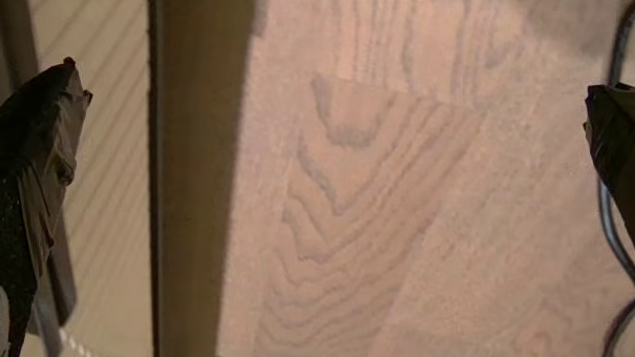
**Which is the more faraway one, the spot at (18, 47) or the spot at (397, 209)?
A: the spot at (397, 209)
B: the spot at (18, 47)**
A

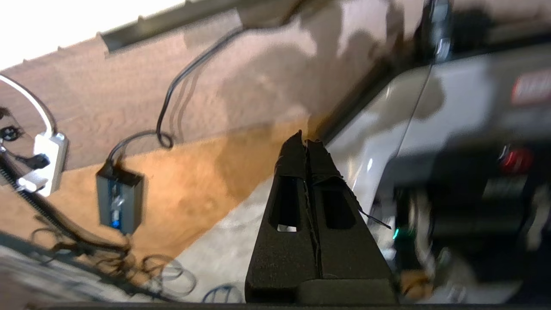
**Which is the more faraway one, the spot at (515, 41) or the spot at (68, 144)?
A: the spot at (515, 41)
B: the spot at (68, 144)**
B

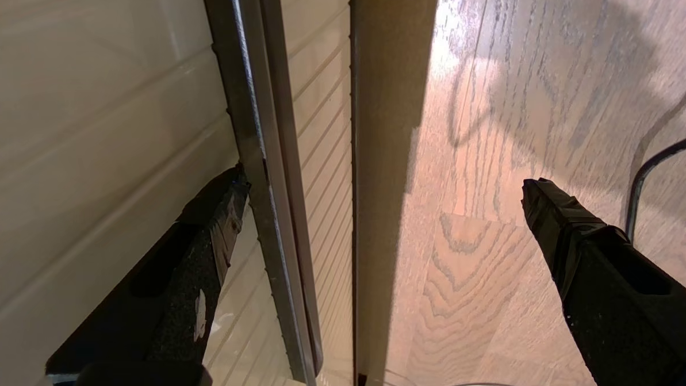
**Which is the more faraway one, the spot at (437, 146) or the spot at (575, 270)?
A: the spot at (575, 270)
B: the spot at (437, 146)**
B

